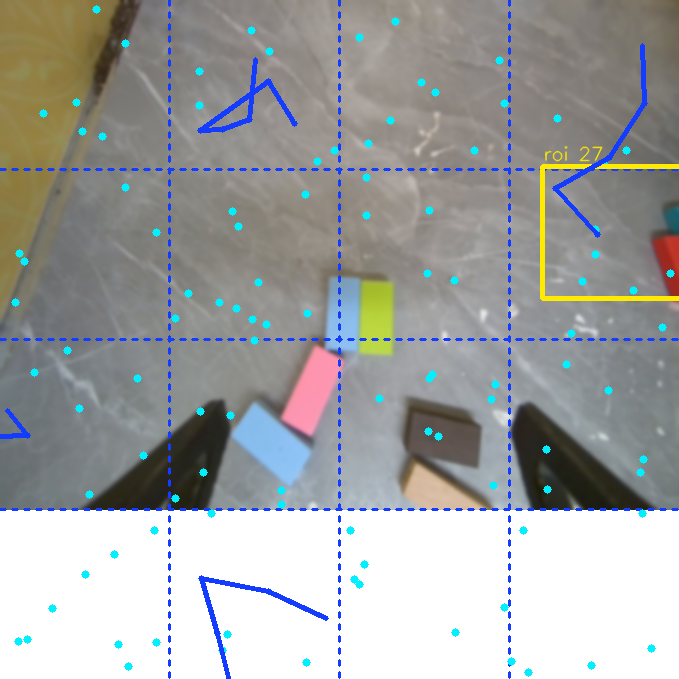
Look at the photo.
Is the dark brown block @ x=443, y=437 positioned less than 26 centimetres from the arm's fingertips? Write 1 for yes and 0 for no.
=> 1
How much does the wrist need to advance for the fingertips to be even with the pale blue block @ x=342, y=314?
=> 14.8 centimetres
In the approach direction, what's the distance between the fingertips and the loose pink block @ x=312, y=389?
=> 10.8 centimetres
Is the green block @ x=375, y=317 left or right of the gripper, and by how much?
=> right: 1.0 centimetres
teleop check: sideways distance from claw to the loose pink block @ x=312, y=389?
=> left: 4.3 centimetres
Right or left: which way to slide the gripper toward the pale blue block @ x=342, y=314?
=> left
